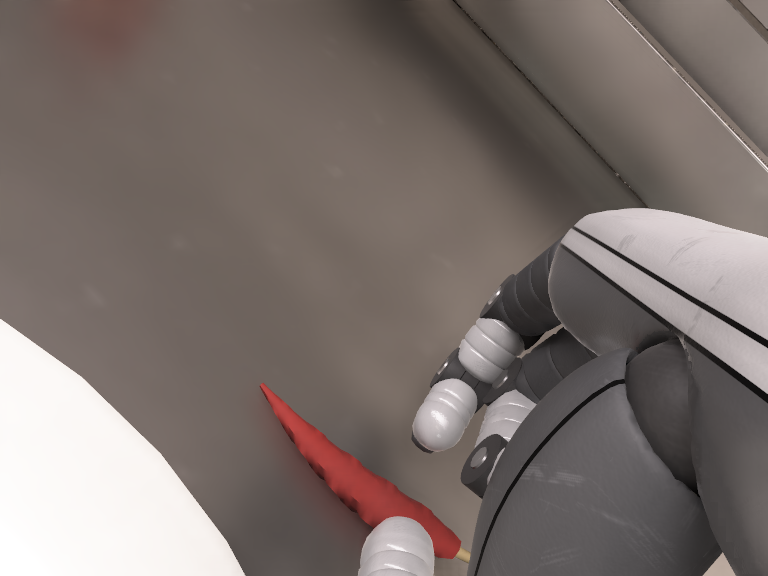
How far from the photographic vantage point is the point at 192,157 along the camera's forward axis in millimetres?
206

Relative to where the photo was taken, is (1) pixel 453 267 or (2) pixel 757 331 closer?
(2) pixel 757 331

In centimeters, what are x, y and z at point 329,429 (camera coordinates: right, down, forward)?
(-1.5, 4.0, 17.8)

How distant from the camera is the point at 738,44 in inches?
14.97

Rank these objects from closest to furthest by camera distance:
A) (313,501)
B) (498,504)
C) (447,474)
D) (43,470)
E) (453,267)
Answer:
(498,504), (43,470), (313,501), (447,474), (453,267)

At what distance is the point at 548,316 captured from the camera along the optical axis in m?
0.154

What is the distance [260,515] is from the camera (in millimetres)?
152

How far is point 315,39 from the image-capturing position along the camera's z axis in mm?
295

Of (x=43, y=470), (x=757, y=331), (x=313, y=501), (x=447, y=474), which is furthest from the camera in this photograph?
(x=447, y=474)

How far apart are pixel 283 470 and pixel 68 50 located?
0.149m

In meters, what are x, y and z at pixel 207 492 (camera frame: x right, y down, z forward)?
(-0.042, 0.048, 0.148)

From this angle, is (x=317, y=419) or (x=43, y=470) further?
(x=317, y=419)

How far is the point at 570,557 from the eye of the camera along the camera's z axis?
0.266 ft

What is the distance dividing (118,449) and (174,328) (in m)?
0.053

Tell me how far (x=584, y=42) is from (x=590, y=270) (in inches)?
13.35

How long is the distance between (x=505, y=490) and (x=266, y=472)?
0.283 ft

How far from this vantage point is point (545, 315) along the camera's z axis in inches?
6.06

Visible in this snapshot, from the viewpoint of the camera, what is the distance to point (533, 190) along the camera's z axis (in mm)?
339

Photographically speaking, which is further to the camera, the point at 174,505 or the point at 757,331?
the point at 174,505

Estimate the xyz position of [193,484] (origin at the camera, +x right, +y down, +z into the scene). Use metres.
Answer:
(-0.045, 0.046, 0.147)

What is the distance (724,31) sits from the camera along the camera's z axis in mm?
381

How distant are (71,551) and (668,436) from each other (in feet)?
0.326
